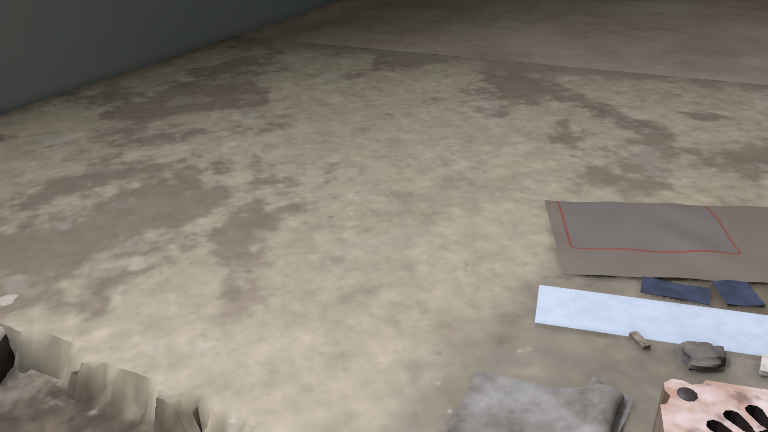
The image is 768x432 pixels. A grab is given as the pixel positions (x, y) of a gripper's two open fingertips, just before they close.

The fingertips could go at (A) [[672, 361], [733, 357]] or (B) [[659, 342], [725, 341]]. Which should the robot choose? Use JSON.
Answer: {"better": "A", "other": "slips"}

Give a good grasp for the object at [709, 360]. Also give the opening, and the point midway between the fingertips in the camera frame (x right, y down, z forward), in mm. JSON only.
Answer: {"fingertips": [[665, 356], [736, 359]], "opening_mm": 57, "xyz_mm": [264, 119, 533]}

